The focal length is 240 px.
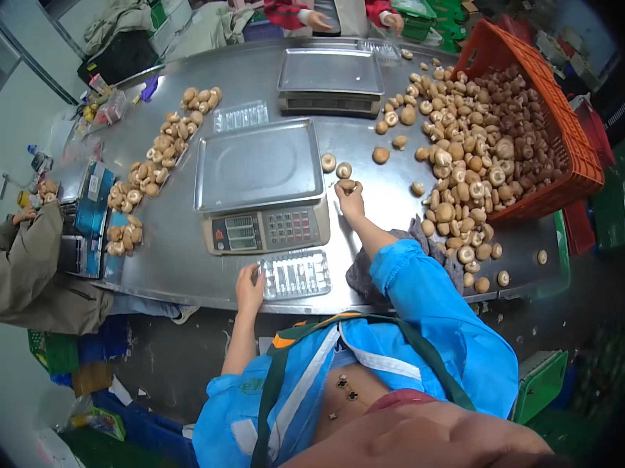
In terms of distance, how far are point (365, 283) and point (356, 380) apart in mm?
364

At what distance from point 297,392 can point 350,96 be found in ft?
2.524

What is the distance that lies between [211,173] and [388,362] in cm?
60.9

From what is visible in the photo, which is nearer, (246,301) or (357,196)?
(246,301)

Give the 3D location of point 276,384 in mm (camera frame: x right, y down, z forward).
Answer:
(-39, 176, 239)

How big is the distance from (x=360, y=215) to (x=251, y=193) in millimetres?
268

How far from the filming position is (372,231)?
50.0 cm

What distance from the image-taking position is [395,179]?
2.283ft

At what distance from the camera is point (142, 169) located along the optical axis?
65.8 cm

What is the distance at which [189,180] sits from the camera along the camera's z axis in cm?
72.2

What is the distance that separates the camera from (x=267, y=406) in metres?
0.203

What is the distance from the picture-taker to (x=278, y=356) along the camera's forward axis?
0.987 feet

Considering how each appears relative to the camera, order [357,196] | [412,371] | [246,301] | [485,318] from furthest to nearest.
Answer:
[485,318]
[357,196]
[246,301]
[412,371]

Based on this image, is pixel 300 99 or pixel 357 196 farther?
pixel 300 99

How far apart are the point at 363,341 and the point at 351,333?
28mm

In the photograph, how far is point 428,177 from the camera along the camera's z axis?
70.0 centimetres

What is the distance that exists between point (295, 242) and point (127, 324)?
1.789 metres

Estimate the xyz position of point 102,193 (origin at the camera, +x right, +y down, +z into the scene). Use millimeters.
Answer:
(-820, -154, 665)

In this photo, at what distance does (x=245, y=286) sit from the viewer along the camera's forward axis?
20.25 inches

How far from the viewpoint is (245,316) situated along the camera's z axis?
489mm

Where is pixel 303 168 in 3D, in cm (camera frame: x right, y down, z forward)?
(-2.2, -16.4, 58.9)

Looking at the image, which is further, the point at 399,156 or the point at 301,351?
the point at 399,156

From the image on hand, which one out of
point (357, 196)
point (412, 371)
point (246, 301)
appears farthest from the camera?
point (357, 196)
